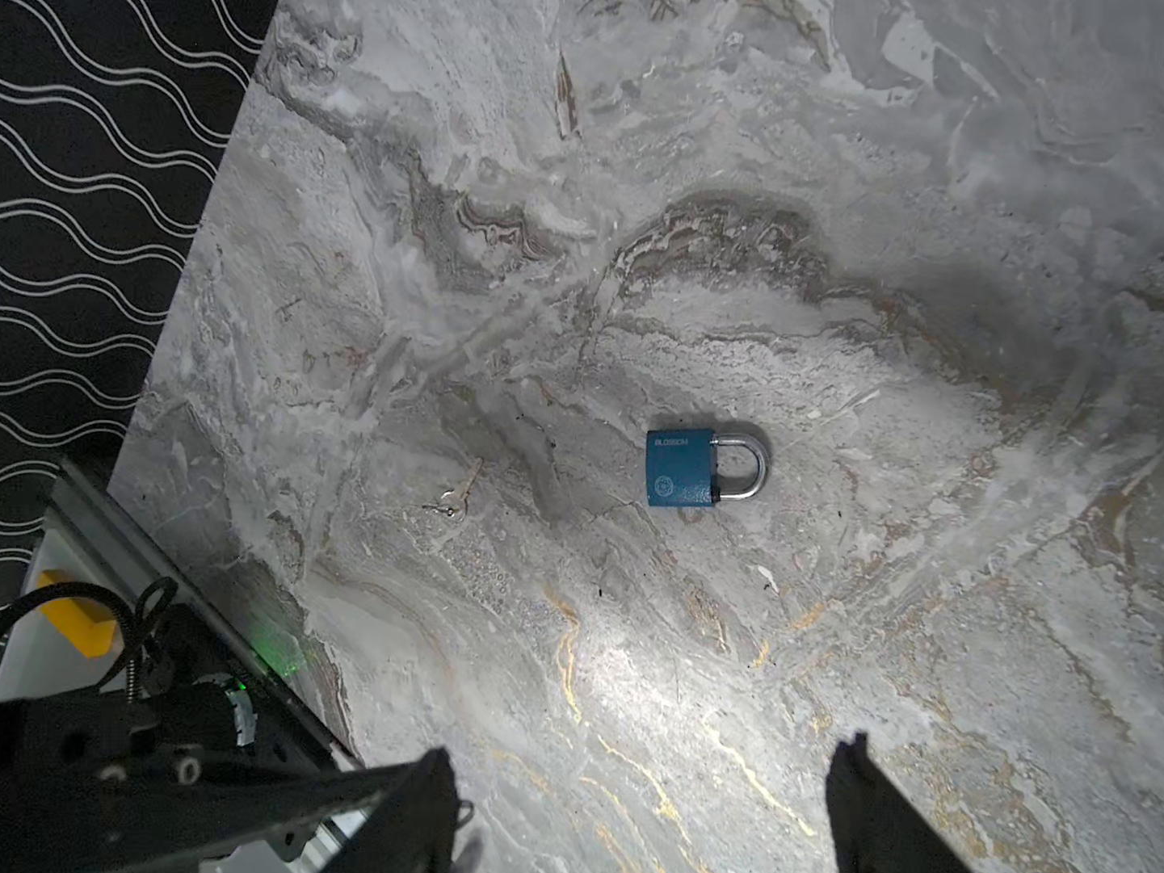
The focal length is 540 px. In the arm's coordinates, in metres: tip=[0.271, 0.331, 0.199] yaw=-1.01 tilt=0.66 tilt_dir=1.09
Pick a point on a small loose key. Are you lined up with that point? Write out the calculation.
Small loose key: at (453, 501)
Spot straight below the gripper: (774, 612)
Error right in the picture ≈ -0.195 m
Error up in the picture ≈ 0.055 m
Picture right, in the arm's axes = (cos(yaw), sin(yaw)) = (cos(-1.01), sin(-1.01)) = (0.532, -0.847)
Picture up, in the arm's axes = (-sin(yaw), cos(yaw)) = (0.847, 0.532)
Move = error right × picture right + error up × picture up = -0.195 × (0.532, -0.847) + 0.055 × (0.847, 0.532) = (-0.057, 0.194) m
New position = tip + move = (0.271, 0.331) + (-0.057, 0.194) = (0.214, 0.525) m
Distance to move = √((-0.057)² + 0.194²) = 0.202 m
Lined up (within 0.02 m)? 0.202 ≥ 0.02, so no
